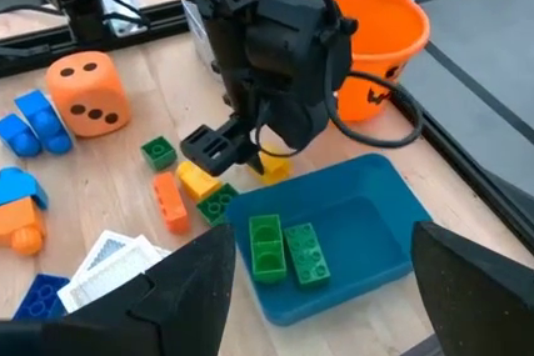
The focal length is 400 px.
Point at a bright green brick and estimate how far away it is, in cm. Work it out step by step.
Location: (213, 205)
Edge pixels: (204, 218), (238, 192)
Apparent span = sqrt((238 - 204)^2 + (218 - 192)^2) = 43 px
Real span: about 4.8 cm
Distance from the camera = focal length * real span / apparent span = 400 * 4.8 / 43 = 44.7 cm
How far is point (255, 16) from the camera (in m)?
0.297
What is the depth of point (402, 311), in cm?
40.1
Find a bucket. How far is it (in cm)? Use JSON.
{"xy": [390, 36], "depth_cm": 54.3}
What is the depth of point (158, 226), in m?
0.453
